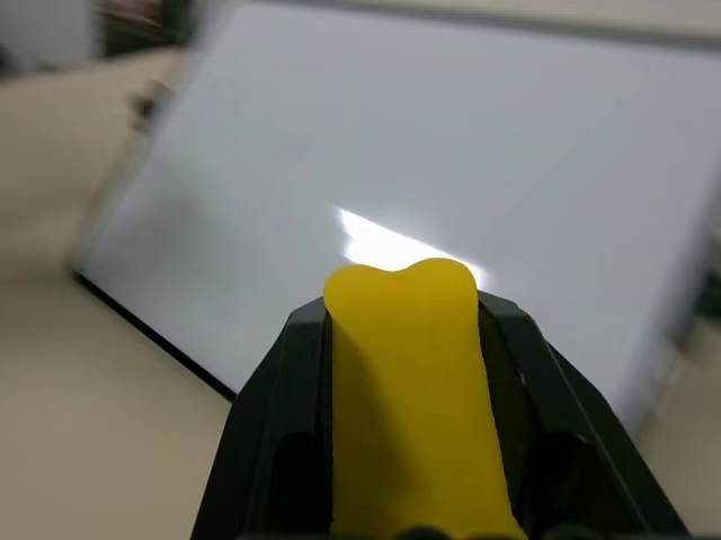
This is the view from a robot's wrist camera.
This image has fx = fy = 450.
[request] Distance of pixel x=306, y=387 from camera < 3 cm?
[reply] nope
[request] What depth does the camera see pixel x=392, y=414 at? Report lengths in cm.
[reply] It's roughly 8.0 cm from the lens.
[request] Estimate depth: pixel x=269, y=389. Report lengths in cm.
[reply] I'd say 7.0 cm.
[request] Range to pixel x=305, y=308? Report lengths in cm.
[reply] About 9.2 cm.
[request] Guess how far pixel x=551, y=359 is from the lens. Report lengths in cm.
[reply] Depth: 7.1 cm.
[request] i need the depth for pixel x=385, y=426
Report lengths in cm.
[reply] Approximately 7.9 cm.
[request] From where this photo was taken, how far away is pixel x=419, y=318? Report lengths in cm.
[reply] I'd estimate 8.6 cm.
